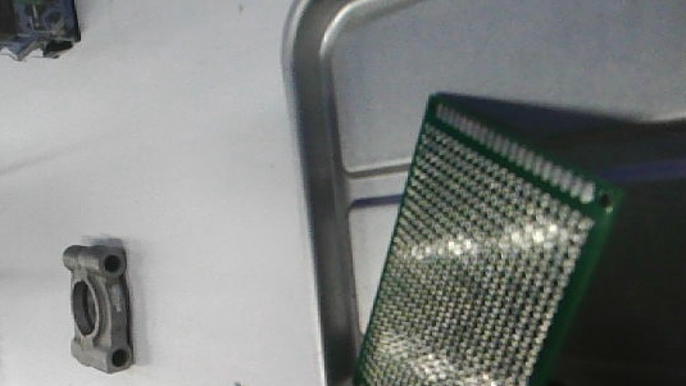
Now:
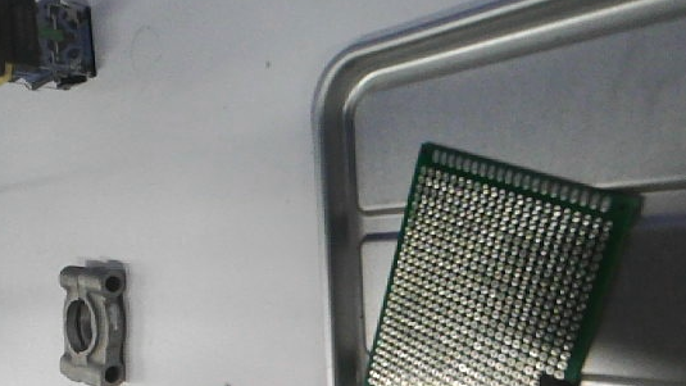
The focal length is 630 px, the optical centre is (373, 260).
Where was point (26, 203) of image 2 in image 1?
[32, 181]
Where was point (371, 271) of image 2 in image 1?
[361, 243]
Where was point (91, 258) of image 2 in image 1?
[93, 236]
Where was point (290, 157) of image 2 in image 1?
[271, 114]
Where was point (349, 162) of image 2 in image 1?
[330, 116]
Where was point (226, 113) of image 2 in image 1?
[204, 69]
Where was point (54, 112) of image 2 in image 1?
[47, 83]
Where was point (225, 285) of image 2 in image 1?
[217, 262]
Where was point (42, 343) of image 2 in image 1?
[60, 324]
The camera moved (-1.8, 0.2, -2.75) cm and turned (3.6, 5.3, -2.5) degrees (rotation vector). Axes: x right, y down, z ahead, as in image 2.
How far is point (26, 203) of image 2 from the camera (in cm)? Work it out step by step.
In image 1: (32, 181)
Lens distortion: small
Corrected for the turn = (32, 181) rotated by (-3.6, -5.3, 2.5) degrees = (-42, 201)
Disparity in x = -42 - 26 = -68 px
Pixels from centre = -42 - 373 = -415 px
Depth = (focal length * move right - pixels from centre * move ahead) / disparity = (630 * (-1.8) - (-415) * (-2.75)) / (-68) = (-1134 - 1141.25) / (-68) = -2275.25 / (-68) = 33.5 cm
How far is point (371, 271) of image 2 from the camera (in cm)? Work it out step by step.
In image 1: (361, 243)
Lens distortion: small
Corrected for the turn = (361, 243) rotated by (-3.6, -5.3, 2.5) degrees = (302, 281)
Disparity in x = 302 - 371 = -69 px
Pixels from centre = 302 - 373 = -71 px
Depth = (focal length * move right - pixels from centre * move ahead) / disparity = (630 * (-1.8) - (-71) * (-2.75)) / (-69) = (-1134 - 195.25) / (-69) = -1329.25 / (-69) = 19.3 cm
